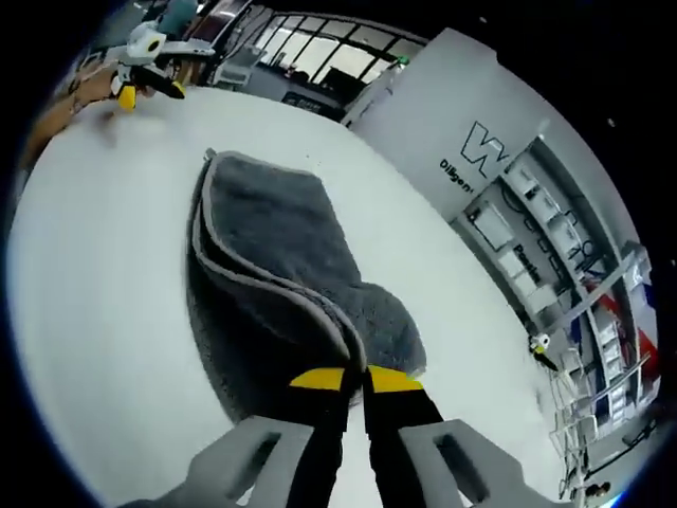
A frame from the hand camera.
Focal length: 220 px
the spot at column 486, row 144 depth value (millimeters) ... 1909
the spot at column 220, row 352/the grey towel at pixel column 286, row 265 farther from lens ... grey towel at pixel column 286, row 265
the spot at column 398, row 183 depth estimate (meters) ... 0.780
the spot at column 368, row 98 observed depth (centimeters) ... 204.2
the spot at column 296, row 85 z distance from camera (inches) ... 65.1
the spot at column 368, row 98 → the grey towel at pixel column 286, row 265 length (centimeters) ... 264.3
